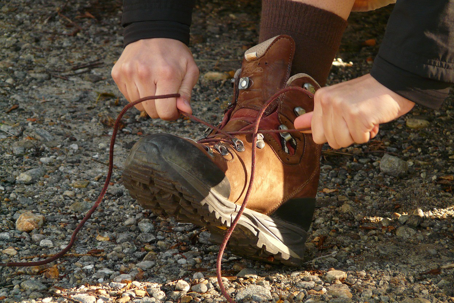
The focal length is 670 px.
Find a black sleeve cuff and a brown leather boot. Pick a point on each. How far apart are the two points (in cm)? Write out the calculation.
Black sleeve cuff: pixel (410, 84), depth ≈ 76.2 cm
Brown leather boot: pixel (228, 164), depth ≈ 88.7 cm
Gap across the image ≈ 22.5 cm
Depth gap = 88.7 − 76.2 = 12.5 cm
Total distance = √(gap across the image² + depth gap²) = √(22.5² + 12.5²) = 25.7 cm
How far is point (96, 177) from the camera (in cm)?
113.8
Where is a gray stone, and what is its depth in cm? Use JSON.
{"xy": [393, 166], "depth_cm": 117.6}
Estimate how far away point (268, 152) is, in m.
0.93
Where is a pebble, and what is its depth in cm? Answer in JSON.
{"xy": [29, 221], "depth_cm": 97.9}
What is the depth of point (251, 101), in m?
0.98
